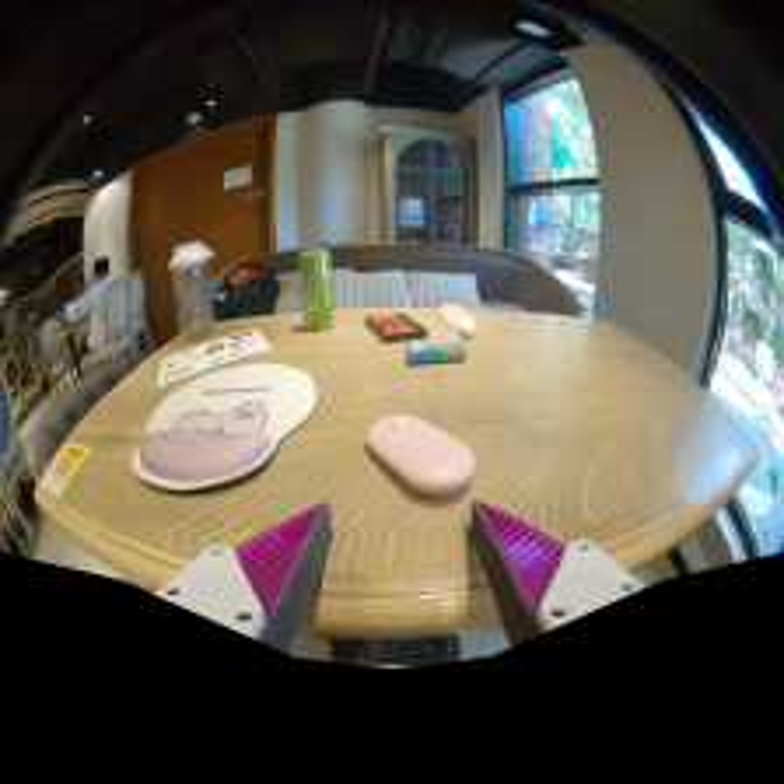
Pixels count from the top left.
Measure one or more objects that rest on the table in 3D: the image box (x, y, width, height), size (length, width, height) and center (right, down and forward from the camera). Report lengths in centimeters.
pink computer mouse: [368, 413, 108, 84], [9.5, 5.3, 2.0], [2.2, 5.2, 24.7] cm

